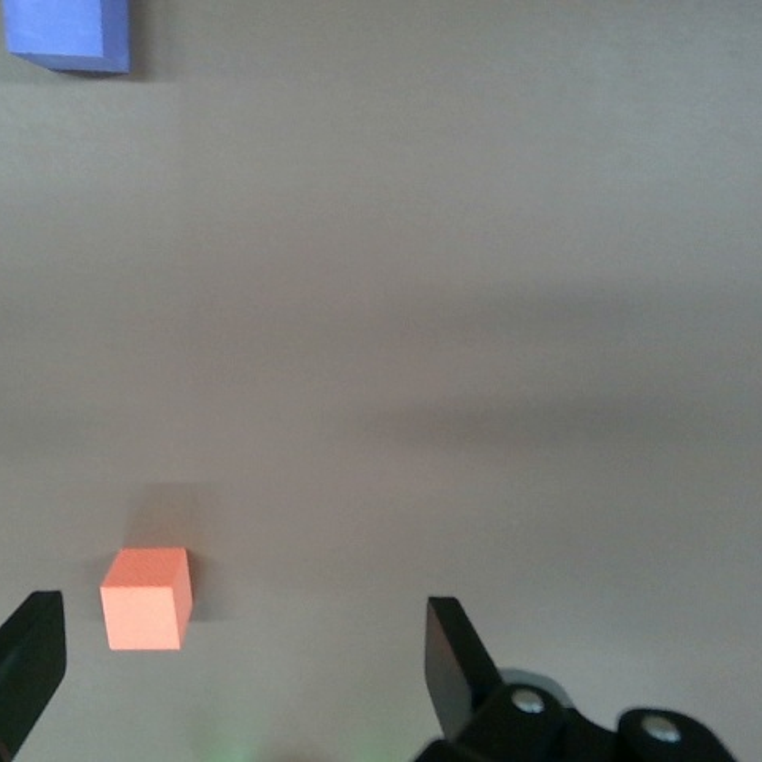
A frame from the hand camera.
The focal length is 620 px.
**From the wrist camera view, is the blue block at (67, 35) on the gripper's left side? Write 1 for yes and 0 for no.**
1

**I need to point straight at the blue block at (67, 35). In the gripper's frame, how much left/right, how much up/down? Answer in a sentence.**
To line the gripper up with the blue block at (67, 35) in its own frame, it should move 124 millimeters left and 246 millimeters up.

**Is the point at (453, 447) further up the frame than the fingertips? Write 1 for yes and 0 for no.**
1.

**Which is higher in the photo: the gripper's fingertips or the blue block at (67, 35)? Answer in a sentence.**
The blue block at (67, 35) is higher in the photo.

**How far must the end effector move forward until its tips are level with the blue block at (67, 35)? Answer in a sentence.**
Along the gripper's pointing direction, the blue block at (67, 35) lies ahead of the fingertips by 239 millimeters.

